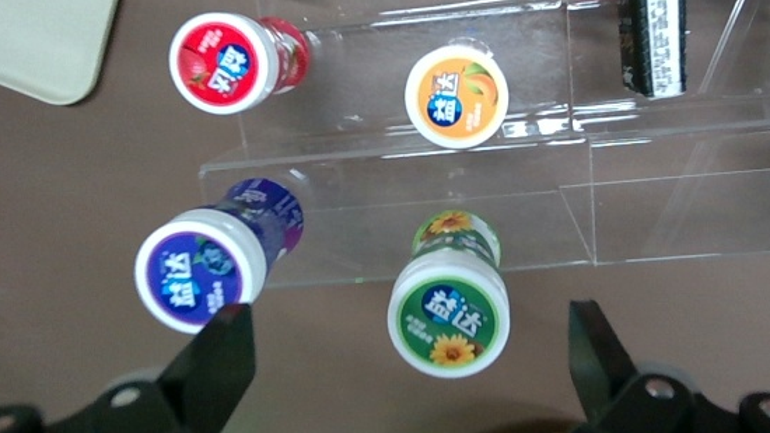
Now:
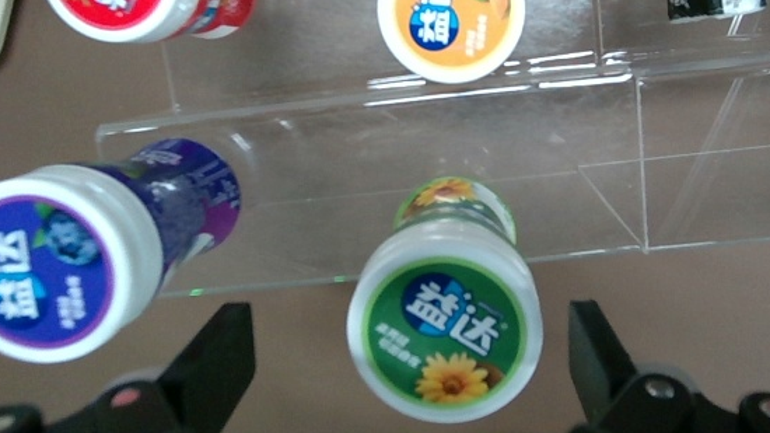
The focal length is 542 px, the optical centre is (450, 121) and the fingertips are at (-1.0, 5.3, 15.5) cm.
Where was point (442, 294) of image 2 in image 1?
[447, 298]
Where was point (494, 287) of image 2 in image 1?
[479, 295]
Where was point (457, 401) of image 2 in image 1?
[455, 364]
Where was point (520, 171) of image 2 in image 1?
[504, 204]
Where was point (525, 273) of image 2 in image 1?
[500, 285]
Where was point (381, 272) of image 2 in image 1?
[408, 285]
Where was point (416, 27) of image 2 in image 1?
[432, 110]
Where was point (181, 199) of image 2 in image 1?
[271, 227]
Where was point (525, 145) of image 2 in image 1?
[508, 185]
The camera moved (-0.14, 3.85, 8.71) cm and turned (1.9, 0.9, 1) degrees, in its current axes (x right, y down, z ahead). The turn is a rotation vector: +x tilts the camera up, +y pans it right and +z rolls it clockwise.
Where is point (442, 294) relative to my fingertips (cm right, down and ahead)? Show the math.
In image 1: (447, 298)
Lens distortion: small
With the camera's turn undone = (447, 298) rotated by (-1.9, -0.9, -1) degrees = (442, 318)
Shift in y = 318 - 294 = 24 px
Pixels from centre = 318 - 121 = 197 px
Depth = (focal length · move down - pixels from centre · move ahead) / shift = (542 · 3.85 - 197 · 8.71) / 24 = (2086.7 - 1715.87) / 24 = 370.83 / 24 = 15.5 cm
Right of the camera = (x - centre x) · depth / focal length = (442 - 450) · 15.5 / 542 = -0.2 cm
Down from the camera = (y - centre y) · depth / focal length = (294 - 121) · 15.5 / 542 = 4.9 cm
From the fingertips = (right, down, depth) - fingertips = (-0.2, 4.9, 15.5) - (-1.0, 5.3, 15.5) = (0.8, -0.4, 0.0) cm
Would closing now pinch that exact spot? yes
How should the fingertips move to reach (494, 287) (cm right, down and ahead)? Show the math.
In image 1: (479, 295)
Lens distortion: small
With the camera's turn undone = (479, 295) rotated by (-1.9, -0.9, -1) degrees = (474, 314)
Shift in y = 314 - 287 = 27 px
Pixels from centre = 314 - 121 = 193 px
Depth = (focal length · move down - pixels from centre · move ahead) / shift = (542 · 3.85 - 193 · 8.71) / 27 = (2086.7 - 1681.03) / 27 = 405.67 / 27 = 15.0 cm
Right of the camera = (x - centre x) · depth / focal length = (494 - 450) · 15.0 / 542 = 1.2 cm
Down from the camera = (y - centre y) · depth / focal length = (287 - 121) · 15.0 / 542 = 4.6 cm
From the fingertips = (right, down, depth) - fingertips = (1.2, 4.6, 15.0) - (-1.0, 5.3, 15.5) = (2.2, -0.7, -0.5) cm
Would closing now pinch that exact spot? maybe
